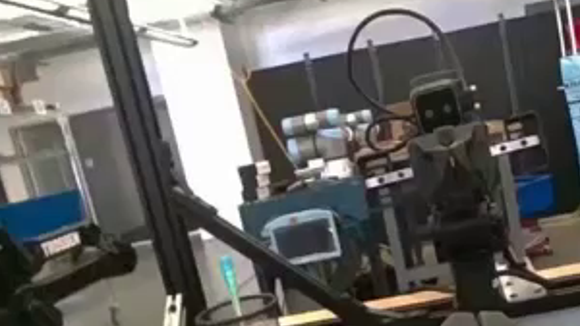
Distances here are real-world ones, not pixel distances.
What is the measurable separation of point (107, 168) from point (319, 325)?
14.638ft

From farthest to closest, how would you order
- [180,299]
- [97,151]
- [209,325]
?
[97,151]
[180,299]
[209,325]

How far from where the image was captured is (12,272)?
84.6cm

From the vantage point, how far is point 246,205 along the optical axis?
9.944 ft

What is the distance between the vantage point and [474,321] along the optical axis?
9.6 cm

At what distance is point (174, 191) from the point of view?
0.793 metres

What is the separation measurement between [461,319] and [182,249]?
722 millimetres

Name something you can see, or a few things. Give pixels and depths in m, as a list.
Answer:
- spoon (232, 290): 0.723 m

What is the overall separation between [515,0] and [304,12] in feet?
5.612

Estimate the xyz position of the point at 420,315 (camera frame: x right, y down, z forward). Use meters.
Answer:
(0.160, 0.187, 0.741)

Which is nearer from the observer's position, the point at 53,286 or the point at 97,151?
the point at 53,286

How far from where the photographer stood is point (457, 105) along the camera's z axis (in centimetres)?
63.5

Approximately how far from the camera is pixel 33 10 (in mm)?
5175

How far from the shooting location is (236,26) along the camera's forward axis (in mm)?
5498

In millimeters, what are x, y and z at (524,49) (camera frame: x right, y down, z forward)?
(1668, -817, 4313)

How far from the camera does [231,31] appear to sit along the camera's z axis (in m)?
5.505

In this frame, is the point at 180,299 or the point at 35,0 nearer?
the point at 180,299

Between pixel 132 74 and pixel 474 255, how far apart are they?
0.461 meters
